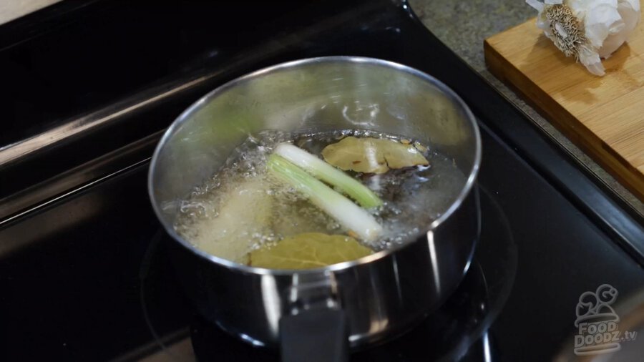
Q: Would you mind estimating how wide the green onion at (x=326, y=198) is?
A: 0.012 metres
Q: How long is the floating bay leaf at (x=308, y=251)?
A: 0.062 metres
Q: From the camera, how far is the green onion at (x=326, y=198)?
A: 0.648 metres
